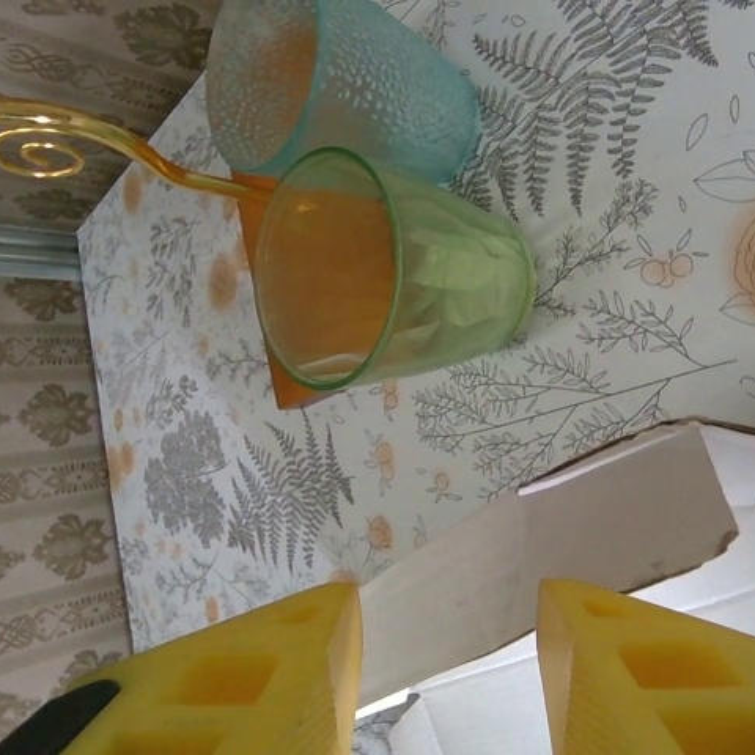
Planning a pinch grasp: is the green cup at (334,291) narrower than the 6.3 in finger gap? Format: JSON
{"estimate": true}
